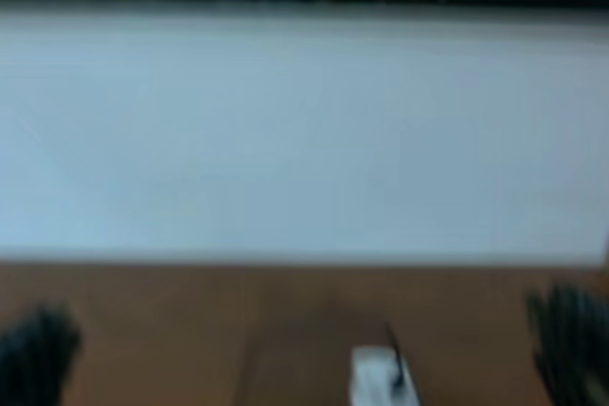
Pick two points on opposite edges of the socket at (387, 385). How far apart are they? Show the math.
Actual size ≈ 7.1 cm
Endpoints: (349, 385), (414, 385)
Size in the image = 414 − 349 = 65 px
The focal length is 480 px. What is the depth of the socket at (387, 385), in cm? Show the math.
Depth = focal length × actual size ÷ size in the image = 480 × 7.1 ÷ 65 = 52.4 cm
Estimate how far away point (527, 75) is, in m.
0.625
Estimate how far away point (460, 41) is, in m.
0.606
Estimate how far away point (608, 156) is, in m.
0.683
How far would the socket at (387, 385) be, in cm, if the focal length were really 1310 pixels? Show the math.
Depth = focal length × actual size ÷ size in the image = 1310 × 7.1 ÷ 65 = 143.1 cm
